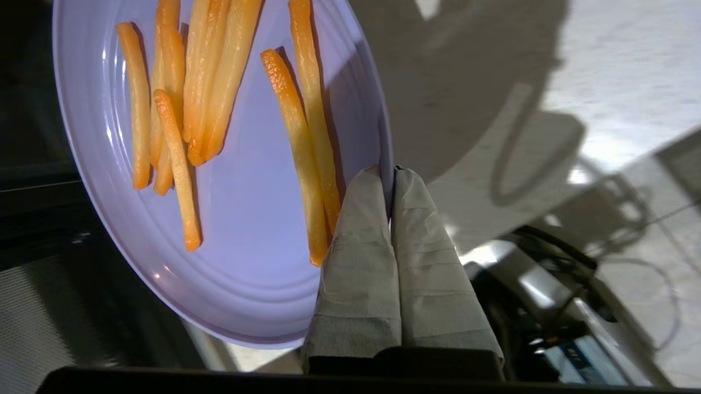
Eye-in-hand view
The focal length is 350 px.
Depth to the fries located at (304, 142), please. Give it in centimetres.
Answer:
Approx. 13.3 centimetres
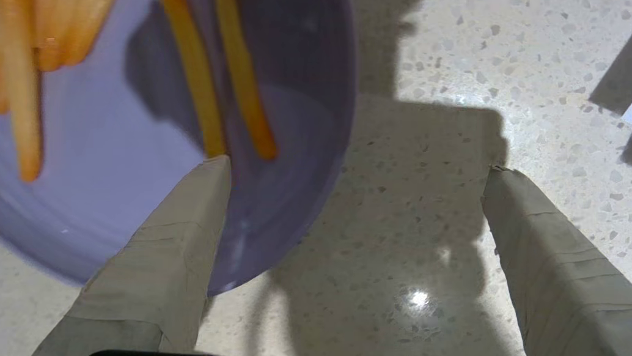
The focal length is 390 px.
Depth to pixel (475, 296), please. Give it in centimetres.
Answer:
Approx. 17.1 centimetres
